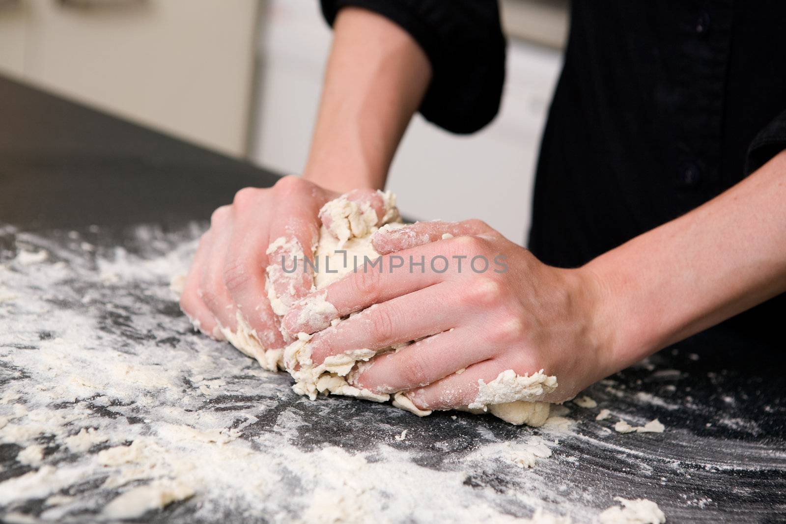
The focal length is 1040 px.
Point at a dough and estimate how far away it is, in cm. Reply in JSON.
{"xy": [346, 366], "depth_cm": 53.0}
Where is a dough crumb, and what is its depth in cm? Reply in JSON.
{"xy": [640, 429], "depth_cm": 54.5}
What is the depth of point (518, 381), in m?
0.509
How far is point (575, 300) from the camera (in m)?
0.536
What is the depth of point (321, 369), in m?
0.526
